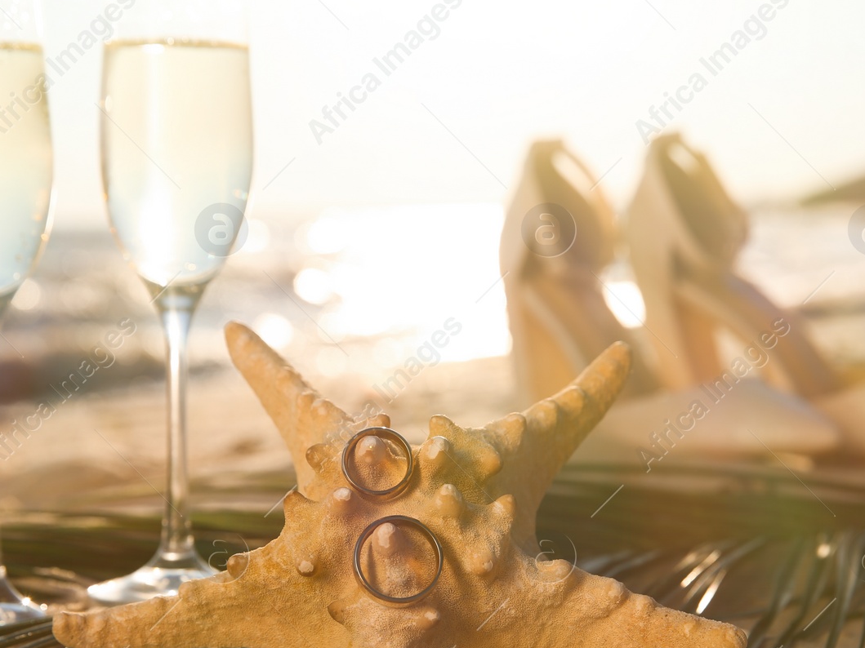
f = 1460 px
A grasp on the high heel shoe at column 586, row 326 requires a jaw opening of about 66 millimeters.
